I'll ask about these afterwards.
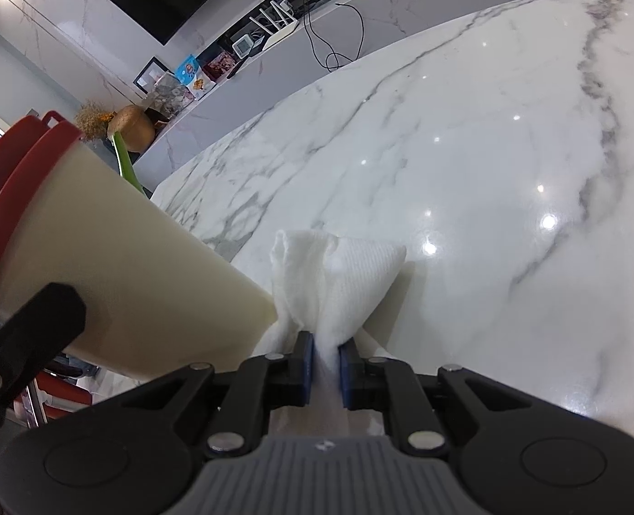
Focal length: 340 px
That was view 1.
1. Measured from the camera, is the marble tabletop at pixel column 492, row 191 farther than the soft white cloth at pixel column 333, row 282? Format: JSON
{"estimate": true}
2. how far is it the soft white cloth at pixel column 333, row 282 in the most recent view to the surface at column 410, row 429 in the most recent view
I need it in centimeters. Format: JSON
{"estimate_cm": 8.3}
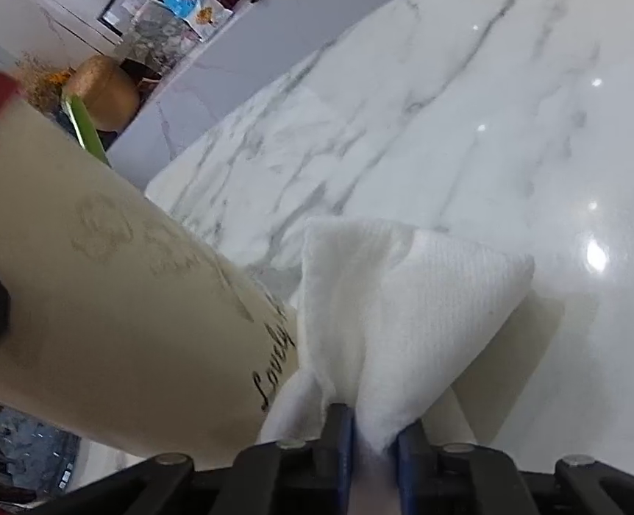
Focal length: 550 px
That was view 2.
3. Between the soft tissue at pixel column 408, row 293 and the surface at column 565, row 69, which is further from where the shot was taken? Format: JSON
{"estimate": "surface at column 565, row 69"}
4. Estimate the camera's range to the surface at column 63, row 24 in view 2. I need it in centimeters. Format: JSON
{"estimate_cm": 199.2}
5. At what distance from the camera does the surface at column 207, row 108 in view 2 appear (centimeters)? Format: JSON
{"estimate_cm": 188.6}
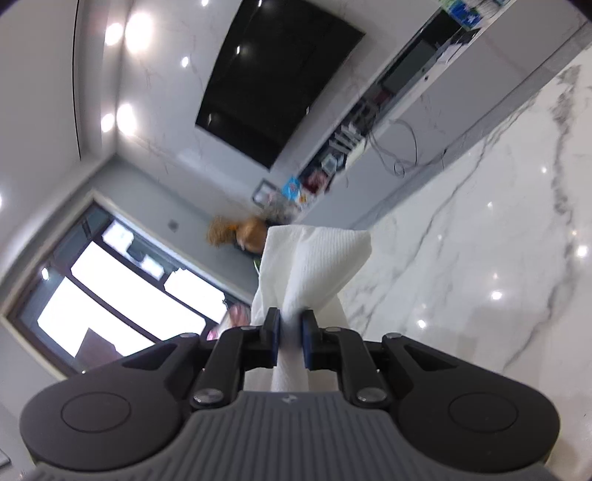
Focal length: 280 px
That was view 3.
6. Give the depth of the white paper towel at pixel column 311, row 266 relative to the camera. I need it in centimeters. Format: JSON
{"estimate_cm": 12.4}
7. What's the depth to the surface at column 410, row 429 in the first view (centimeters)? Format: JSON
{"estimate_cm": 6.0}
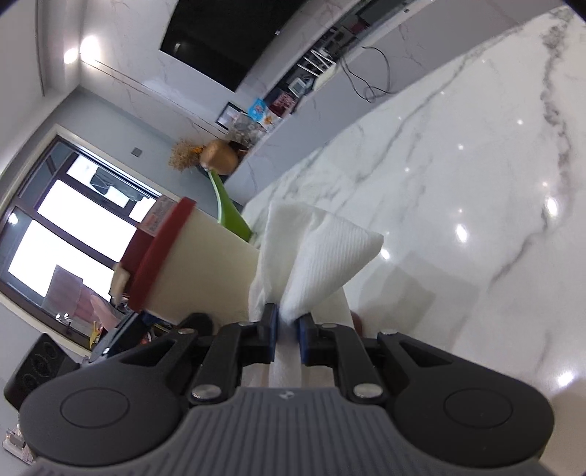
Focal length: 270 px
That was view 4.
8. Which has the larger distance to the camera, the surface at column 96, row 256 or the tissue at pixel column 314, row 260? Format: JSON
{"estimate": "surface at column 96, row 256"}
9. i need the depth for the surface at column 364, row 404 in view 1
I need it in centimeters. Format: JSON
{"estimate_cm": 8.6}
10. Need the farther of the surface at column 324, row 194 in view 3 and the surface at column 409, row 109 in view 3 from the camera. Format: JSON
{"estimate": "surface at column 324, row 194 in view 3"}
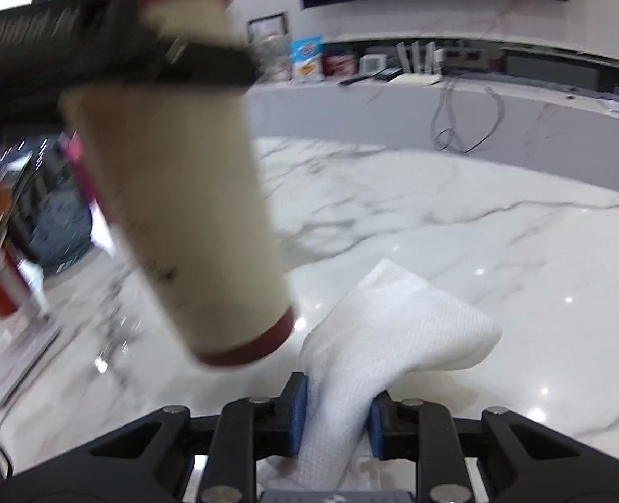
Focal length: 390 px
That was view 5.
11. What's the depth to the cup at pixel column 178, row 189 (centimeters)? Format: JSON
{"estimate_cm": 13.2}
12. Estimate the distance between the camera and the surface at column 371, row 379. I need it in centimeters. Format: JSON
{"estimate_cm": 11.4}
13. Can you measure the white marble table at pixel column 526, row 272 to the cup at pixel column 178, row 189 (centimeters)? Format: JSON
{"estimate_cm": 24.7}
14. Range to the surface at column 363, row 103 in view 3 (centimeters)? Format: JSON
{"estimate_cm": 141.5}
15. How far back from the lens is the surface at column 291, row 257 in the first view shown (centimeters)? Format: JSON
{"estimate_cm": 15.3}
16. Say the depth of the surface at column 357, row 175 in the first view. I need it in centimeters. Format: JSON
{"estimate_cm": 24.9}
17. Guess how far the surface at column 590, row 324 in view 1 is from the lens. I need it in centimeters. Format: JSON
{"estimate_cm": 10.5}
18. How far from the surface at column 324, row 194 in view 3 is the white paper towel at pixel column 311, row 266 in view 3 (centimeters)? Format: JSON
{"estimate_cm": 164.5}
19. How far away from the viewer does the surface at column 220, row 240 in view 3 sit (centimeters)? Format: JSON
{"estimate_cm": 256.3}
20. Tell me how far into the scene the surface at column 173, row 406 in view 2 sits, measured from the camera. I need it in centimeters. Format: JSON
{"estimate_cm": 13.0}
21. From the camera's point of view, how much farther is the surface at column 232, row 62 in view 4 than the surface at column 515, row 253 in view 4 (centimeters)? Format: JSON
{"estimate_cm": 129.5}
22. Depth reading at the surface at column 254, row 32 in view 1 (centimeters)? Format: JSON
{"estimate_cm": 138.3}
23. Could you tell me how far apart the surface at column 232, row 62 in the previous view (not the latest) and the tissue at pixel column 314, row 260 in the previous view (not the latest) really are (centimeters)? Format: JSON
{"estimate_cm": 179.6}
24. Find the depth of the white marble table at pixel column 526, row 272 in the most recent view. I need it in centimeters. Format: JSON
{"estimate_cm": 26.0}
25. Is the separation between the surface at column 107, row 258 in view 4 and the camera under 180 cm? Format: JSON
{"estimate": false}
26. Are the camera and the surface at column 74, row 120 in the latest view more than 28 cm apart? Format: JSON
{"estimate": false}
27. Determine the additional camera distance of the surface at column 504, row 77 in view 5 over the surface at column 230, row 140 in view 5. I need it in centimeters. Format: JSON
{"estimate_cm": 117.4}
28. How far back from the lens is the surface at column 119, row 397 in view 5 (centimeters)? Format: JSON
{"estimate_cm": 23.0}
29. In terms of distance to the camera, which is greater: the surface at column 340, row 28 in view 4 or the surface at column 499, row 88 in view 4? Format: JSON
{"estimate": "surface at column 340, row 28 in view 4"}
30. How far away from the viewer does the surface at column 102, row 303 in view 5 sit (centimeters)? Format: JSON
{"estimate_cm": 33.0}
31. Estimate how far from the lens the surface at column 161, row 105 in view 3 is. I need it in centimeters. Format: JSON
{"estimate_cm": 186.9}
